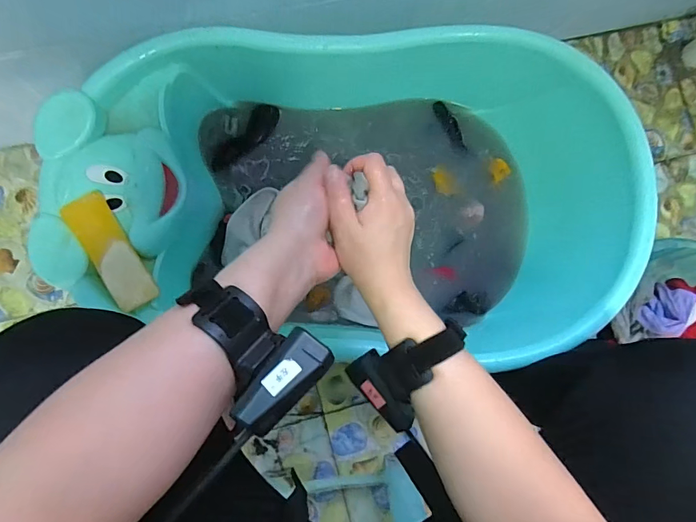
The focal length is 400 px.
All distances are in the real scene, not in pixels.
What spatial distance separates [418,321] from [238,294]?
13.6 cm

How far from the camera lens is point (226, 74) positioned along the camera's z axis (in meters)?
0.615

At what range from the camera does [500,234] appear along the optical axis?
2.316 ft

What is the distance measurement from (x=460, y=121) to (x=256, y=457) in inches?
26.46

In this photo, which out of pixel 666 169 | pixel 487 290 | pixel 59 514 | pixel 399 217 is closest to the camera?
pixel 59 514

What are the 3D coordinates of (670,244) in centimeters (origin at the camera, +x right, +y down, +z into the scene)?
(53.5, -2.7, 67.0)

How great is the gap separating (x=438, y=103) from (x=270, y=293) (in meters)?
0.552

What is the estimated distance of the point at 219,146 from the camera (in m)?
0.669

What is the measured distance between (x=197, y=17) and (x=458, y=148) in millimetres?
454

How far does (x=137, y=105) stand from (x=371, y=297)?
0.464m

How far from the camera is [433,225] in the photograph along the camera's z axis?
0.674 meters

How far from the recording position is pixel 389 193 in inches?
12.57

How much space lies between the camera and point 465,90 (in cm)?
68.0

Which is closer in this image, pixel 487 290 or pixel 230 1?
pixel 230 1

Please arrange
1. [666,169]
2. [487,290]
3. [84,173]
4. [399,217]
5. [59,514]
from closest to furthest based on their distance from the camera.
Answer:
[59,514] → [399,217] → [84,173] → [487,290] → [666,169]

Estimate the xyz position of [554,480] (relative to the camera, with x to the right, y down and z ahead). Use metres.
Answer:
(0.130, 0.138, 0.255)

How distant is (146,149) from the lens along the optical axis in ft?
1.707

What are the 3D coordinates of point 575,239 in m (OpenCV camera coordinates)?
(0.343, -0.033, 0.610)

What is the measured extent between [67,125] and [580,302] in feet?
2.354

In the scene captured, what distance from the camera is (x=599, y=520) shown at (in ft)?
0.805

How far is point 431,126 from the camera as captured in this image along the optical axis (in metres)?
0.708

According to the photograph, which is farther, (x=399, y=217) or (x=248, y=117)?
(x=248, y=117)

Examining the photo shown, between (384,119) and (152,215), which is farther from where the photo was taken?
(384,119)
